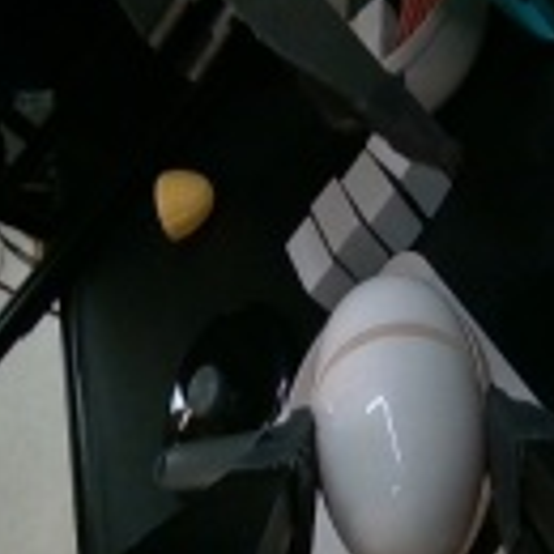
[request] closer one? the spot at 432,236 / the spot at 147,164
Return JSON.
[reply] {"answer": "spot at 432,236"}
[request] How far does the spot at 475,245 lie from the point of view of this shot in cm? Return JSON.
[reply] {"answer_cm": 36.4}
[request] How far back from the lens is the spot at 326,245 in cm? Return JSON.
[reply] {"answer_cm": 40.2}
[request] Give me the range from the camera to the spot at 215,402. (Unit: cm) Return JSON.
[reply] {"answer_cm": 43.9}
